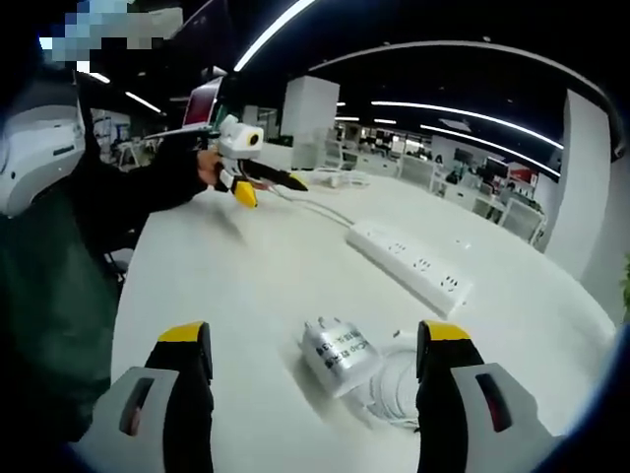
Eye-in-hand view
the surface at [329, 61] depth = 318.3 centimeters
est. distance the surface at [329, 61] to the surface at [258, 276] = 470.4 centimeters
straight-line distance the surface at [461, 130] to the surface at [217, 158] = 568.8 centimeters
